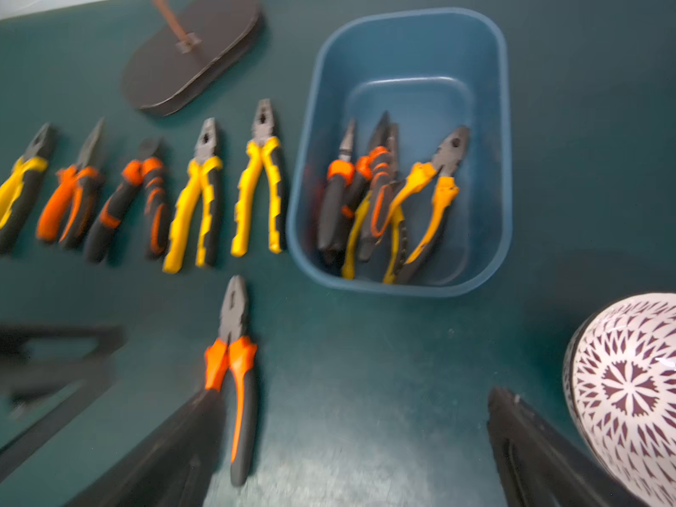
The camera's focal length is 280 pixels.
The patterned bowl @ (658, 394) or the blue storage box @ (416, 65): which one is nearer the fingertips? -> The patterned bowl
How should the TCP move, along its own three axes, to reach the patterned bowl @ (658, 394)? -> Right: 0.203 m, then down: 0.076 m, then forward: 0.065 m
